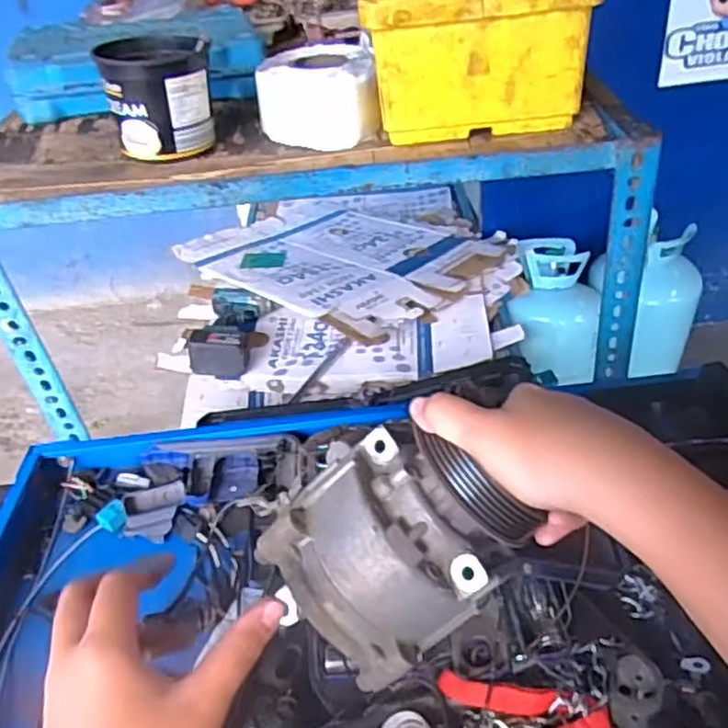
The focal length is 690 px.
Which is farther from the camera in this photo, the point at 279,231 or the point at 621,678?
the point at 279,231

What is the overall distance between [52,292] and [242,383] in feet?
4.265

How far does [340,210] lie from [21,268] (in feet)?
3.708

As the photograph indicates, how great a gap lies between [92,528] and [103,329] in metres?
1.726

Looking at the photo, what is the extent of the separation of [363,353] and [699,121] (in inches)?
34.61

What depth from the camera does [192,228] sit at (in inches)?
84.91

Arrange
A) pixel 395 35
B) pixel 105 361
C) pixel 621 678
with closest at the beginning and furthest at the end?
pixel 621 678 → pixel 395 35 → pixel 105 361

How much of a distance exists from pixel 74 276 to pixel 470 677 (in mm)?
2134

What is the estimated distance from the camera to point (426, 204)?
183.5 centimetres

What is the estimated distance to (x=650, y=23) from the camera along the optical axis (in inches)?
52.28

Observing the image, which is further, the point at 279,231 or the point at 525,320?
the point at 279,231

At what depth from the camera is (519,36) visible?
0.541 m

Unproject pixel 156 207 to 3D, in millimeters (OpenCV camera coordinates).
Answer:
(-175, -132, 579)

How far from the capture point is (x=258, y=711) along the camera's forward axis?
0.444 meters

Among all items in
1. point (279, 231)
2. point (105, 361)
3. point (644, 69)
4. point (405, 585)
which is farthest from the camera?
point (105, 361)

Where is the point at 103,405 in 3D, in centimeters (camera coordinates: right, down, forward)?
(-71.5, 11.5, 188.1)

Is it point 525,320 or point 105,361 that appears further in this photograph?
point 105,361

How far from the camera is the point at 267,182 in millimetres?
570

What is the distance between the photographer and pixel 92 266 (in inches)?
88.17

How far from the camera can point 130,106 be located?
580 millimetres

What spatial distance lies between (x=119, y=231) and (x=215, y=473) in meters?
1.764

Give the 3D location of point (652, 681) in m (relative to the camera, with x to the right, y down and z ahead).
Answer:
(0.182, 0.201, 0.433)

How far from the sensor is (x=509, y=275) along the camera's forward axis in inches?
56.83
